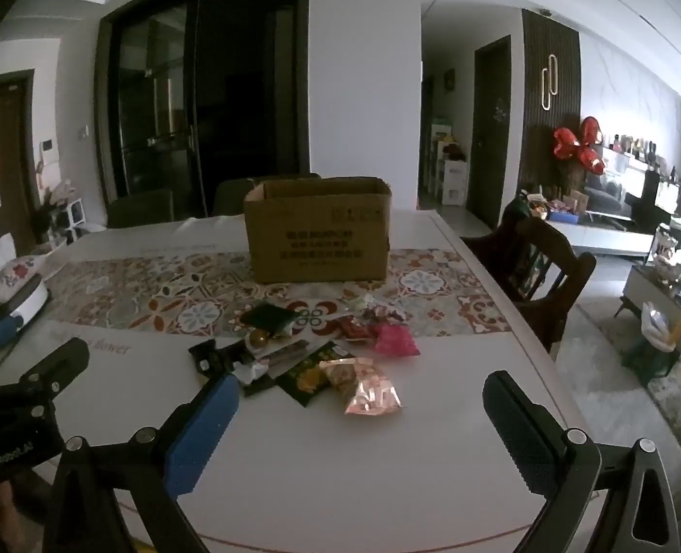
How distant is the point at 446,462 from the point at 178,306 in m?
0.45

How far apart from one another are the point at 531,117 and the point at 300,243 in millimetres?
2557

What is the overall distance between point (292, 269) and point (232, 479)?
0.34 metres

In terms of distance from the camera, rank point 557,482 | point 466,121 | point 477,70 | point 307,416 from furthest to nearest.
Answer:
point 466,121, point 477,70, point 307,416, point 557,482

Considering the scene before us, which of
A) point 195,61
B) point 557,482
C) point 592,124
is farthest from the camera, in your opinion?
point 592,124

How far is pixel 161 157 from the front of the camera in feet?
5.27

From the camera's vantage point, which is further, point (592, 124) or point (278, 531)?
point (592, 124)

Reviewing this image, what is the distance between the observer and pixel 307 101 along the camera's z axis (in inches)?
53.41

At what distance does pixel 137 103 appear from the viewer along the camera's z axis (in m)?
1.41

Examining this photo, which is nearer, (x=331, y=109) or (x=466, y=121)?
(x=331, y=109)

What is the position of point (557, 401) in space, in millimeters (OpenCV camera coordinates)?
(243, 142, 249)

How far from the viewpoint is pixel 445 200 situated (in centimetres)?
351.2

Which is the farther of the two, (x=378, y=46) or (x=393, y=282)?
(x=378, y=46)

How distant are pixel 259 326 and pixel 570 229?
2606 millimetres

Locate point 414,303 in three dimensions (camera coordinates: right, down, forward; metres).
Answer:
(0.112, 0.041, 0.439)

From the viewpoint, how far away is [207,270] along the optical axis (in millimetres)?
566

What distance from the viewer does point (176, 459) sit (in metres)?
0.06

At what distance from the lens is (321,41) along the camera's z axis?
1.19m

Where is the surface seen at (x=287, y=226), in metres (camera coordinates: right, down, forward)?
(-0.082, -0.077, 0.451)

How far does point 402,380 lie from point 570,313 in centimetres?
188.8

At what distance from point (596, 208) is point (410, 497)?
3.22m

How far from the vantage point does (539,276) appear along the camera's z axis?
572 mm

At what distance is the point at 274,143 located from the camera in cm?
162.9
